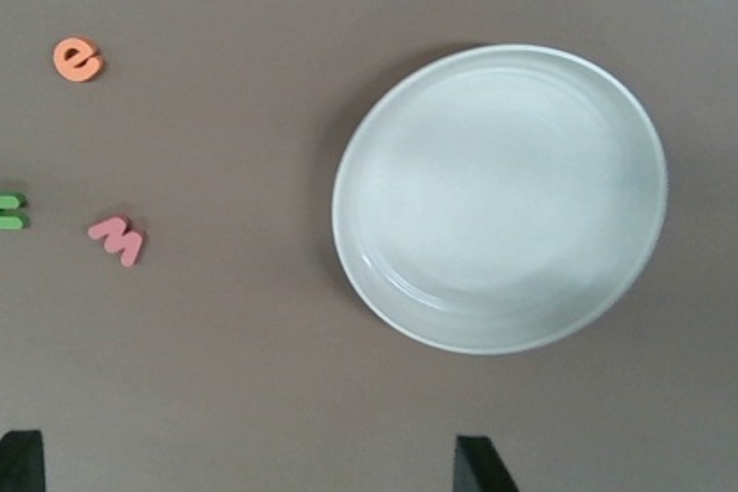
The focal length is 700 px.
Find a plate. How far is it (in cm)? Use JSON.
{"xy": [503, 184], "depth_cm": 43.5}
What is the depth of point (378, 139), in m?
0.420
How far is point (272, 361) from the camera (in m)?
0.491
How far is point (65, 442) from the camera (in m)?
0.522
